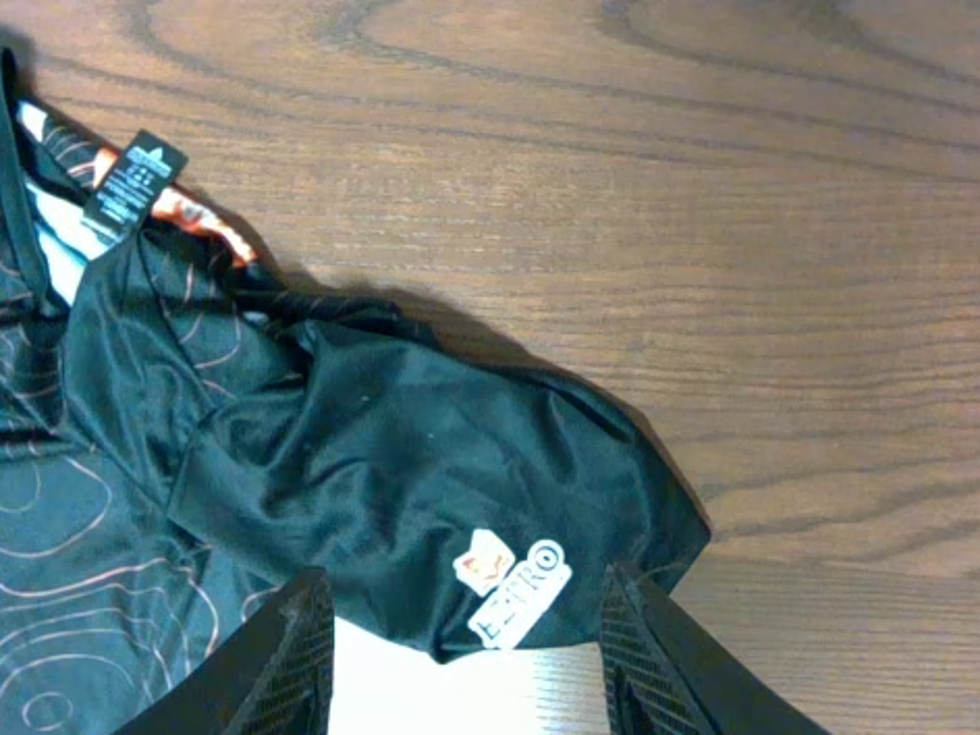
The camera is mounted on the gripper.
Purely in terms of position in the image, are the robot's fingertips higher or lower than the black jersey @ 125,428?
Lower.

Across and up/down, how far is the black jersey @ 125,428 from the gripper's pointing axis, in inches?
Left: 6.8 in, down: 3.9 in.

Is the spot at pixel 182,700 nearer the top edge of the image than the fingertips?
No.

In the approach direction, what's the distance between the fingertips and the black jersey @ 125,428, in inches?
8.9 in.

